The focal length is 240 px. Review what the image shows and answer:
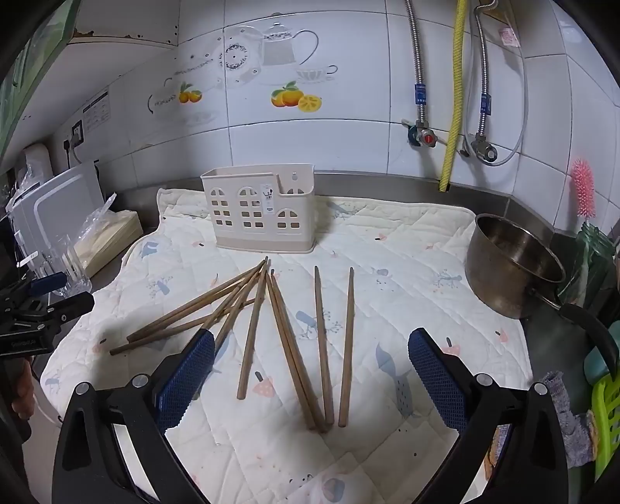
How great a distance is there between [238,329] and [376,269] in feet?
0.742

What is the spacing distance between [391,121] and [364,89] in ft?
0.268

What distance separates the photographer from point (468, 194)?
0.405 metres

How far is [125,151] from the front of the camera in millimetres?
472

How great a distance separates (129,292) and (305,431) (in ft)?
1.189

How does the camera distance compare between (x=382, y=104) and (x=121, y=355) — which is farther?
(x=382, y=104)

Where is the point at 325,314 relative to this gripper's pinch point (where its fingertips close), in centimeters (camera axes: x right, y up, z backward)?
(1.9, -2.7, -16.5)

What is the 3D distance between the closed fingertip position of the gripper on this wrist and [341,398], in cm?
11.9

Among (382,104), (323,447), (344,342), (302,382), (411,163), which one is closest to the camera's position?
(323,447)

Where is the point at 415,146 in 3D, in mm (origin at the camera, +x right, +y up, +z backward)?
(210, 231, -399)

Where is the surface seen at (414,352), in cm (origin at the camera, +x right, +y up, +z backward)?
(4.9, -4.2, -9.9)

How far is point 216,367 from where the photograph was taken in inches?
9.07

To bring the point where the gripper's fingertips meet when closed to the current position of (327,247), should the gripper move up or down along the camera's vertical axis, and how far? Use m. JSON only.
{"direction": "up", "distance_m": 0.065}

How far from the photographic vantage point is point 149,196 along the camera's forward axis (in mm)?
518

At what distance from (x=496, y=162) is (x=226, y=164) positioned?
0.594 metres

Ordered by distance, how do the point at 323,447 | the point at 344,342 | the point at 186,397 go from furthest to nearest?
1. the point at 344,342
2. the point at 323,447
3. the point at 186,397

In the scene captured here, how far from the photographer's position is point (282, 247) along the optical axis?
41.1cm

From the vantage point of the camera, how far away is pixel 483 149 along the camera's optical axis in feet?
1.016

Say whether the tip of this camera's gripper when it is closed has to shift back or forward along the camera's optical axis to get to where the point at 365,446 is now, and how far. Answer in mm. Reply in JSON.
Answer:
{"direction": "forward", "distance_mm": 28}

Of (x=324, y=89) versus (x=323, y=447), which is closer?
(x=323, y=447)

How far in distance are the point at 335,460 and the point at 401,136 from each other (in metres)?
0.506

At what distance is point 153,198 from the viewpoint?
520 mm

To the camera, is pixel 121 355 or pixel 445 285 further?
pixel 445 285

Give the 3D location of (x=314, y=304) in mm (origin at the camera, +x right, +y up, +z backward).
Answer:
(7, -54, -310)

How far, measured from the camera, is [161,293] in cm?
33.1

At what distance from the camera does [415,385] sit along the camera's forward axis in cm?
20.2

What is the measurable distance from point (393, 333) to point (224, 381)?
0.197m
